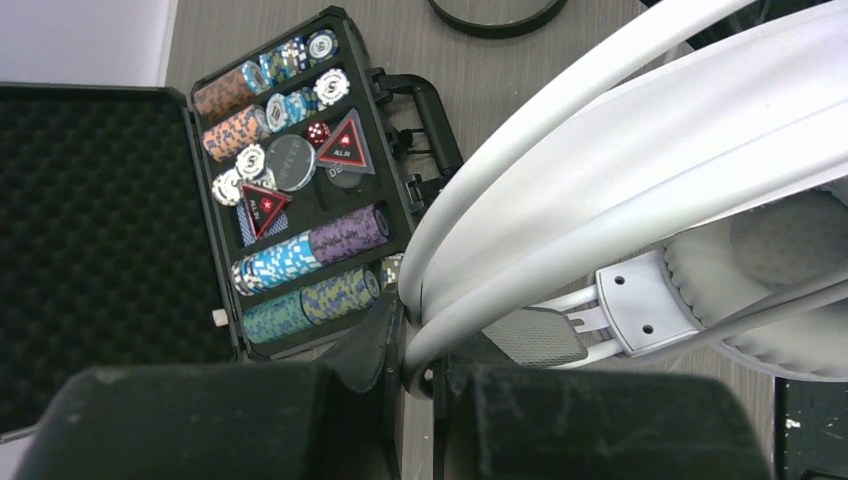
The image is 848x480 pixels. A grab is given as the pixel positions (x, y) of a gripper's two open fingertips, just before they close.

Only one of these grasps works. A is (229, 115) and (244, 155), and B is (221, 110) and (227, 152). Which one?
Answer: A

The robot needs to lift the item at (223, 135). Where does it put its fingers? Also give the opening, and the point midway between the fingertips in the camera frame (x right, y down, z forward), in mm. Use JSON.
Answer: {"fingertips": [[231, 110], [242, 159]], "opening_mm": 61, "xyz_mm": [-202, -117, 464]}

